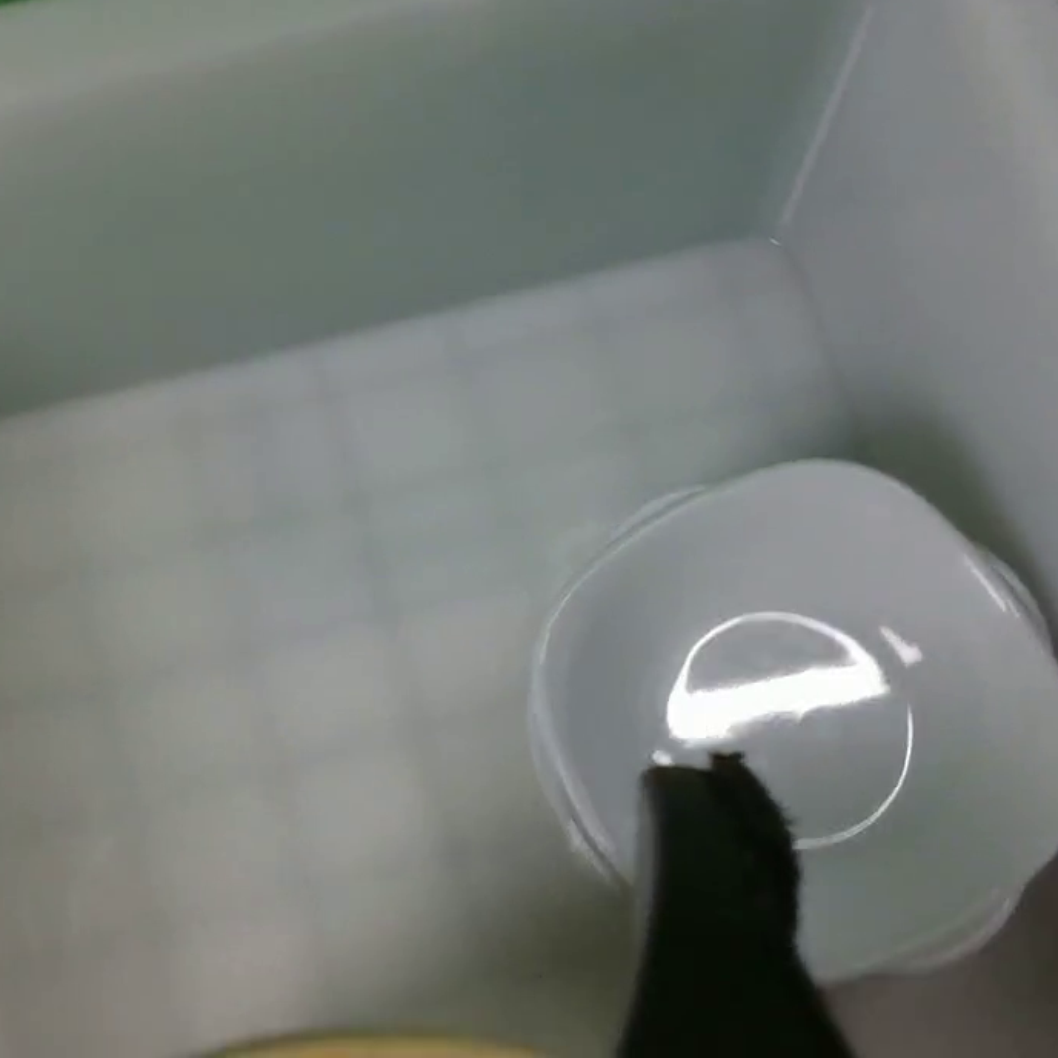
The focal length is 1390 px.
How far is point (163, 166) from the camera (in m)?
0.37
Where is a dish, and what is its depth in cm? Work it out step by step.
Position in the image: (884, 583)
Endpoints: (598, 560), (1028, 887)
Span in pixels = √((1028 − 598)² + (887 − 560)²) = 540 px
Real span ≈ 12.7 cm
Depth = focal length × real span ÷ span in pixels = 1390 × 12.7 ÷ 540 = 32.7 cm
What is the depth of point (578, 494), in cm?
44.8
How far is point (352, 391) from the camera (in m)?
0.47
